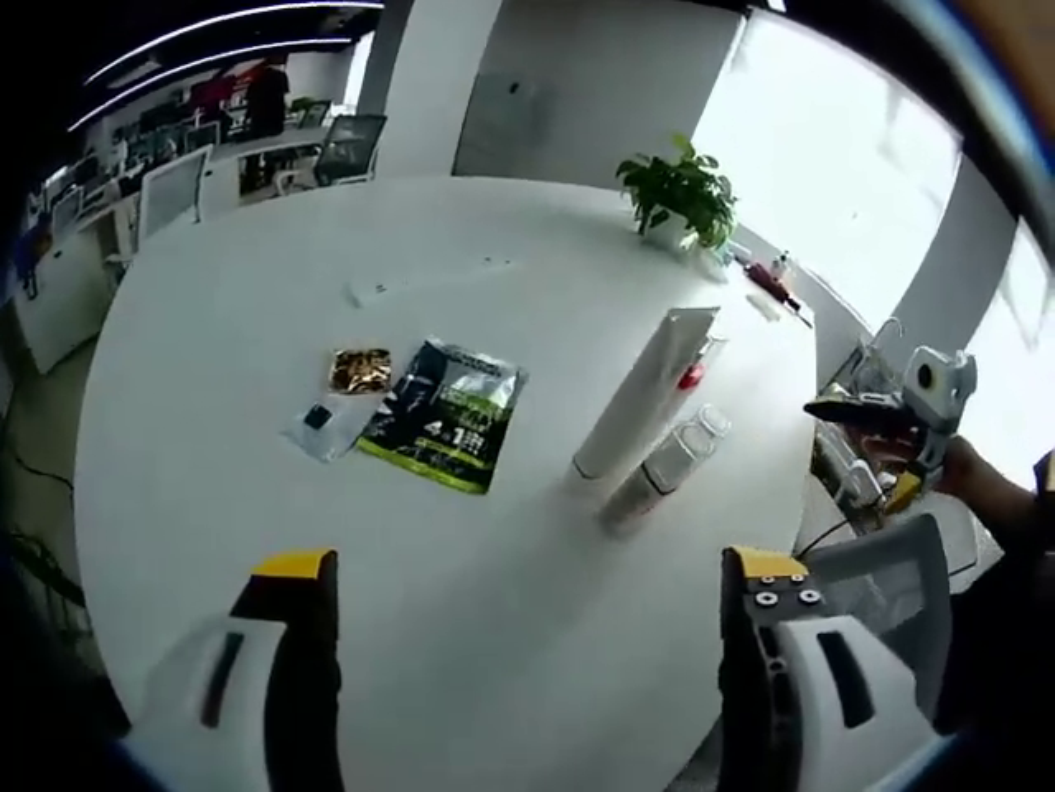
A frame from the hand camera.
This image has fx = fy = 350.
### What would the coordinates of the tall white tube be in the camera's reference frame (x right, y up, z backward), in millimeters?
(66, 0, -202)

### Give the gold packet's coordinates in the camera frame, in millimeters, with axes x right, y up, z backward.
(-171, 26, -313)

### In millimeters, what is the displacement from the camera's optical center to the potted plant? Use the axes x right, y up, z backward.
(390, 557, -766)

### Please provide the camera-relative position of the green-and-black sachet as an (x, y, z) triple in millimeters, using the convention x right, y up, z backward.
(-83, -15, -307)

